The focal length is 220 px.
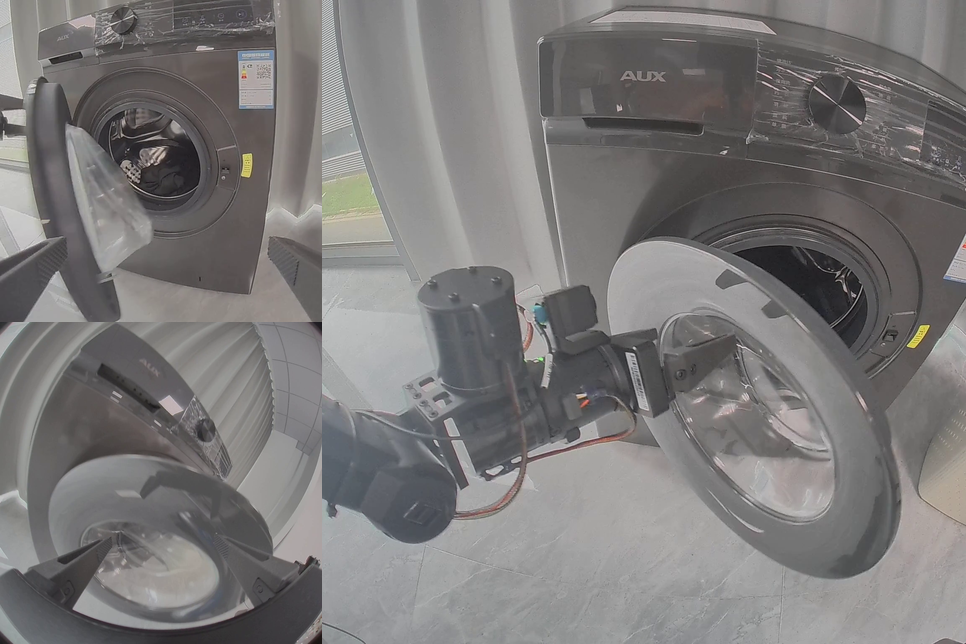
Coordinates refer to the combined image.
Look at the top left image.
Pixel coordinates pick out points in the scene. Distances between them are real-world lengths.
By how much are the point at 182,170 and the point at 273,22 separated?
1.448ft

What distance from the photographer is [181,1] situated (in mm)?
340

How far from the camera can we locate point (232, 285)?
601 millimetres

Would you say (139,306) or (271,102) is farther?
(139,306)

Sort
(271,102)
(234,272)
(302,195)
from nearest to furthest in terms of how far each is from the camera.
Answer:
(271,102), (234,272), (302,195)

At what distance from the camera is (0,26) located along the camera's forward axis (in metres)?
1.201

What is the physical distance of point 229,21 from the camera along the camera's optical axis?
320mm

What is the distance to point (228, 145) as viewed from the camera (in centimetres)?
43.6

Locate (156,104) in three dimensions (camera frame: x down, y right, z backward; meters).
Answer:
(-0.120, -0.009, -0.452)

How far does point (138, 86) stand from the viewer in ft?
1.476

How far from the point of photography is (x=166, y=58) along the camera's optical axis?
39.5 centimetres

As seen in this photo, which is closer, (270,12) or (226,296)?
(270,12)

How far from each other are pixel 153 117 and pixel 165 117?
3.0cm

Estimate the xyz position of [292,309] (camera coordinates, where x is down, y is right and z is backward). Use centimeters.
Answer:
(46.7, 38.9, -53.5)

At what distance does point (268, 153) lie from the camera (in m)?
0.406

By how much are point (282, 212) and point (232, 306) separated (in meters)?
0.544

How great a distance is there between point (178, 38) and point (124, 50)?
0.396 feet
